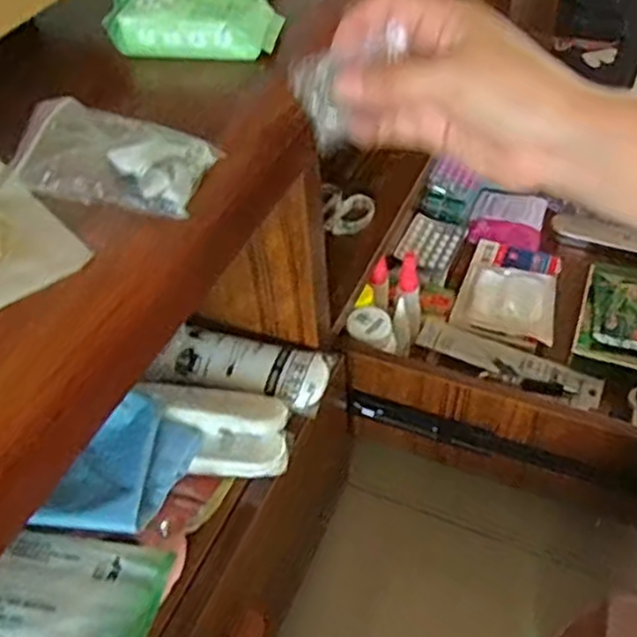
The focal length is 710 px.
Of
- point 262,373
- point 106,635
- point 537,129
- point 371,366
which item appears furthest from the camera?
point 371,366

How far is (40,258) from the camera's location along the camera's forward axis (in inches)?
10.69

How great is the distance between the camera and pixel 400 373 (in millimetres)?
571

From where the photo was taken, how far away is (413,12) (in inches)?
12.71

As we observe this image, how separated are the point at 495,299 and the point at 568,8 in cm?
101.7

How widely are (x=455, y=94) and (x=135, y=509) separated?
0.933ft

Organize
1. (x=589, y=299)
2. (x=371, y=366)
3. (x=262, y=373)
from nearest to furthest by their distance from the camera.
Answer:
1. (x=262, y=373)
2. (x=371, y=366)
3. (x=589, y=299)

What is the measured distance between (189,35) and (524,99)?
0.581ft

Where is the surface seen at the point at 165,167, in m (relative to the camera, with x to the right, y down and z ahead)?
(-0.059, -0.059, 0.282)

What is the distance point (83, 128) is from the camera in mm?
301

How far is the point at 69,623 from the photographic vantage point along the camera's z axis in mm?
380

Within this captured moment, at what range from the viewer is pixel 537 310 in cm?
68.5

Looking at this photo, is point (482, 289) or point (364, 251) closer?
point (364, 251)

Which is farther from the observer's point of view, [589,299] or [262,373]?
[589,299]

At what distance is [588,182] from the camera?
319mm

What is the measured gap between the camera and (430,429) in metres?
0.602

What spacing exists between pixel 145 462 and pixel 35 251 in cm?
19.3

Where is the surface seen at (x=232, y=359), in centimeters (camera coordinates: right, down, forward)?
(-6.1, 3.0, 52.2)

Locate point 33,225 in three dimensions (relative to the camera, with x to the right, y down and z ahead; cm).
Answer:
(-10.8, -3.5, 28.3)

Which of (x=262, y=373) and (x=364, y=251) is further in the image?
(x=364, y=251)

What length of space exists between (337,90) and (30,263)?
152 mm

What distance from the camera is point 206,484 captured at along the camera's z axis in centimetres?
45.6

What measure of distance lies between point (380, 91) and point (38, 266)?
16.3 centimetres
